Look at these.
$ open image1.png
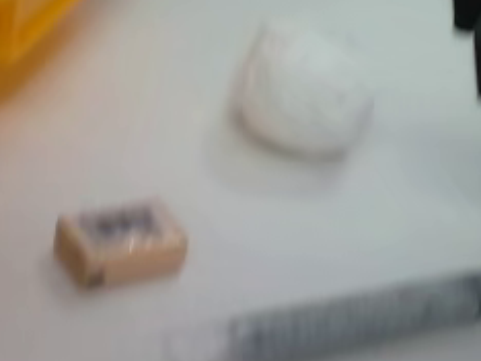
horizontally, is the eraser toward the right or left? left
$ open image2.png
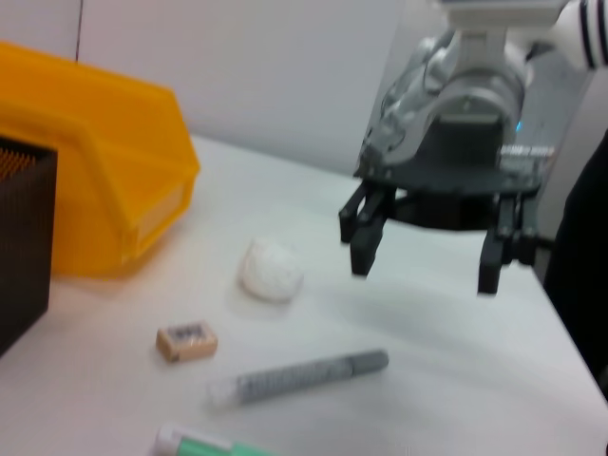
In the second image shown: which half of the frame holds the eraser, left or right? left
